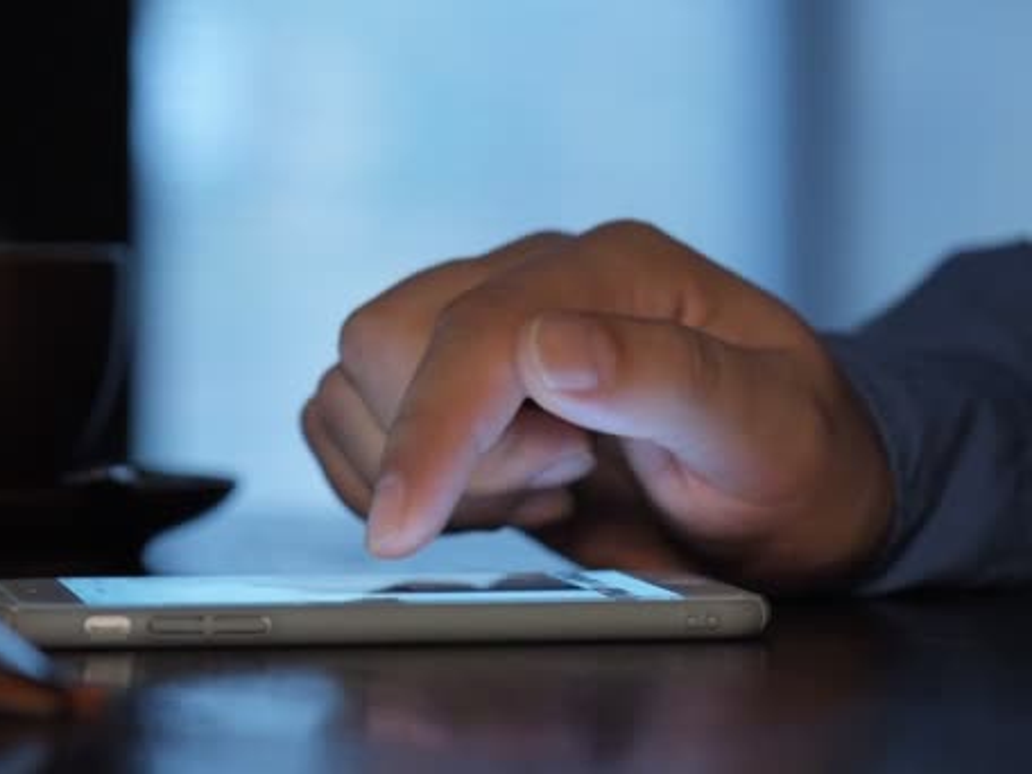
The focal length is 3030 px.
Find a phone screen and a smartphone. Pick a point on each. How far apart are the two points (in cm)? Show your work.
Phone screen: at (367, 589), depth ≈ 57.3 cm
Smartphone: at (370, 612), depth ≈ 54.2 cm
Offset across the image ≈ 0.2 cm
Depth offset = 57.3 − 54.2 = 3.1 cm
Straight-line distance = √(offset across the image² + depth offset²) = √(0.2² + 3.1²) = 3.1 cm
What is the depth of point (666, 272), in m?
0.651
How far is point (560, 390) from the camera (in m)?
0.578
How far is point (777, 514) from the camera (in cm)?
63.9
